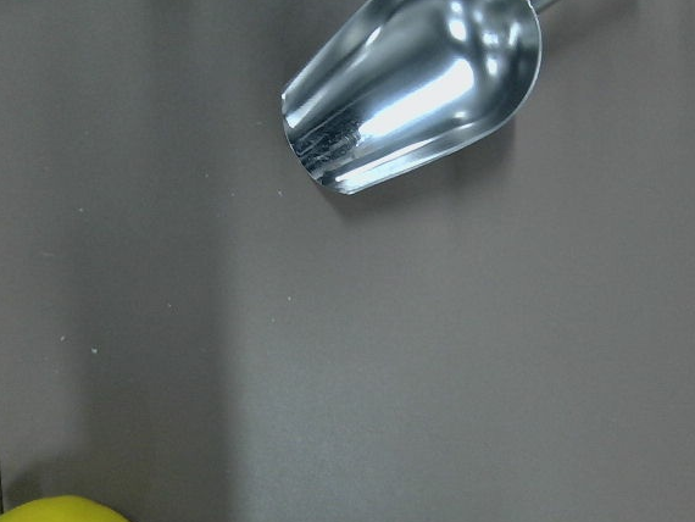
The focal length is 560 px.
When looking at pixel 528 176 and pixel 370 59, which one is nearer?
pixel 370 59

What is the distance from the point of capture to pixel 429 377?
348 mm

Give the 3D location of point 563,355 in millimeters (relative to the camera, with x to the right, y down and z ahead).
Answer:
(136, 59, 350)

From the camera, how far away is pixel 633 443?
0.355 metres

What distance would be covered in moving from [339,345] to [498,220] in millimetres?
124

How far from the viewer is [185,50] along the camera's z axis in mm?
330

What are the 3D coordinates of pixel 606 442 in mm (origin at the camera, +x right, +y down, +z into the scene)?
(165, 115, 355)

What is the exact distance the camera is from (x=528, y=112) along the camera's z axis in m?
0.339

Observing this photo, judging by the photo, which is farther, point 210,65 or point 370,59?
point 210,65

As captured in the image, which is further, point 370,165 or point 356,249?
point 356,249

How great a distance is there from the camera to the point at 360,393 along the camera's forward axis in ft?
1.139

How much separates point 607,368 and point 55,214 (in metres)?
0.348

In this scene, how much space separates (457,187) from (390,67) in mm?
82

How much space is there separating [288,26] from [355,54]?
5.3 centimetres

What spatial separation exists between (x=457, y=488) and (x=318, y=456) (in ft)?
0.295

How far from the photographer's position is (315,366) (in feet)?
1.132

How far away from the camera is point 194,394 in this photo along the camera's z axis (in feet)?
1.129

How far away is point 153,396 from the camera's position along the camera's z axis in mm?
343

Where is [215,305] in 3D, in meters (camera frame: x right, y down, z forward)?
(-0.079, 0.027, 0.341)

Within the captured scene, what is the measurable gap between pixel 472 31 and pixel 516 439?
0.246 meters

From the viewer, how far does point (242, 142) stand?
13.18 inches
